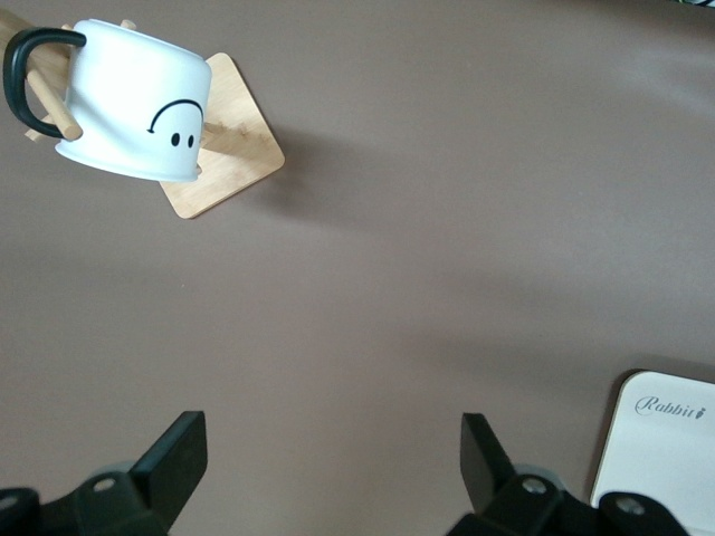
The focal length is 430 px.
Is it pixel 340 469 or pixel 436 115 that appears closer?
pixel 436 115

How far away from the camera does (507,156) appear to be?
0.546 meters

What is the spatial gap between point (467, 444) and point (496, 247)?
1.470 ft

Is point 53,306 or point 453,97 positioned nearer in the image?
point 453,97

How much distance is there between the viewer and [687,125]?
1.740 feet

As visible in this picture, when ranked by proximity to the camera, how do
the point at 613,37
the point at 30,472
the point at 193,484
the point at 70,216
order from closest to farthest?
the point at 193,484, the point at 613,37, the point at 70,216, the point at 30,472

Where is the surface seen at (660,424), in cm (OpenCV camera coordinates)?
(39.6, 20.1, 56.7)

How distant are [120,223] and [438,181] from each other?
42.9cm

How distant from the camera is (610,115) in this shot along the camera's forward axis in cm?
53.4

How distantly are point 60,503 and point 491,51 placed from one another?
0.591 m

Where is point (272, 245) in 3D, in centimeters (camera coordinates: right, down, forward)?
(-11.8, -3.6, 57.4)

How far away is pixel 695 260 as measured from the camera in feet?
1.791

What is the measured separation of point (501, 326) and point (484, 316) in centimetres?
2.6

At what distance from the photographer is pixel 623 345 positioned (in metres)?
0.562

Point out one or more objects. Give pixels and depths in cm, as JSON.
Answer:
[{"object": "cup", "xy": [135, 101], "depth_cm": 27.0}]

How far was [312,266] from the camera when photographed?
57.4 cm

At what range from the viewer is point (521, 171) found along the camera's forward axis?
547mm

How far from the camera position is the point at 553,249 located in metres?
0.554
